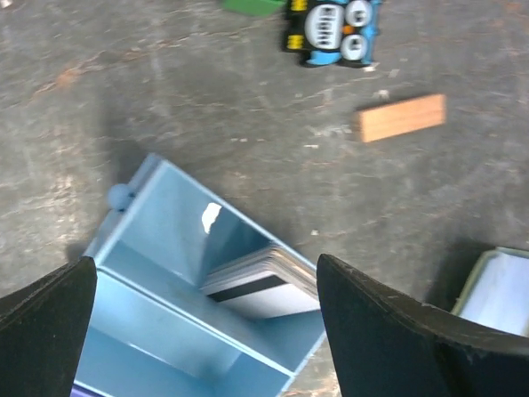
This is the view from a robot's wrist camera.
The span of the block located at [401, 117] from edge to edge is 1.0 inches.
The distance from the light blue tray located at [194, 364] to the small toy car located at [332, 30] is 11.4 inches.
